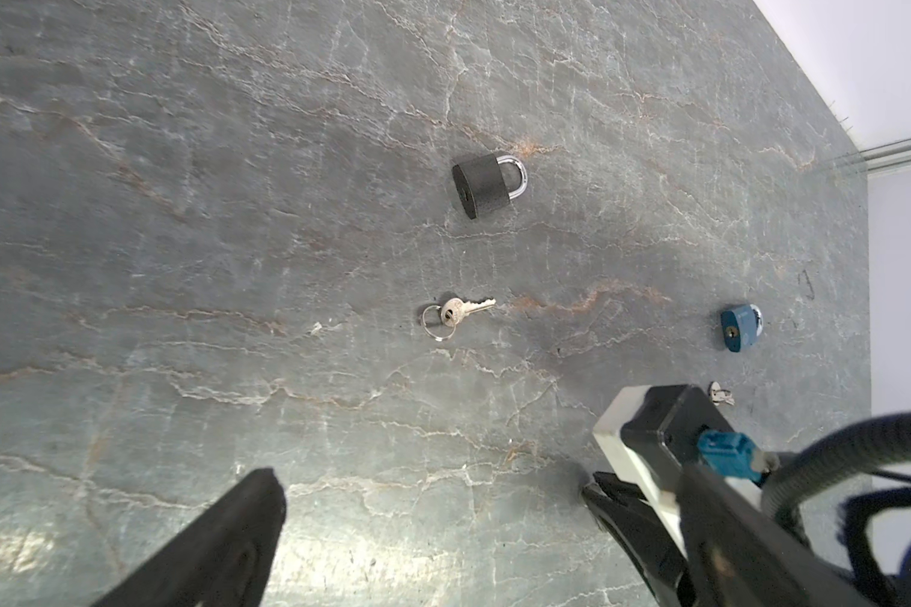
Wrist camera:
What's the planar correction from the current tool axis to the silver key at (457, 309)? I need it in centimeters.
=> 0.5cm left, 4.2cm down
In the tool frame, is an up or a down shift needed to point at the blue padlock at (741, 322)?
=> down
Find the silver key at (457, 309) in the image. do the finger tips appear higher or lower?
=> lower
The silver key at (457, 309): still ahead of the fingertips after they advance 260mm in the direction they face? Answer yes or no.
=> no
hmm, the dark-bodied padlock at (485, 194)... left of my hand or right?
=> right
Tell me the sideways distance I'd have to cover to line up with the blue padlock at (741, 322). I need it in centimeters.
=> 26.2cm right
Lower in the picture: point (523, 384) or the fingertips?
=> the fingertips
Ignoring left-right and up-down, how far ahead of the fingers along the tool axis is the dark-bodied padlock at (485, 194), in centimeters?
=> 17.4cm
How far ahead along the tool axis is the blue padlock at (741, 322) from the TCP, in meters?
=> 0.257m
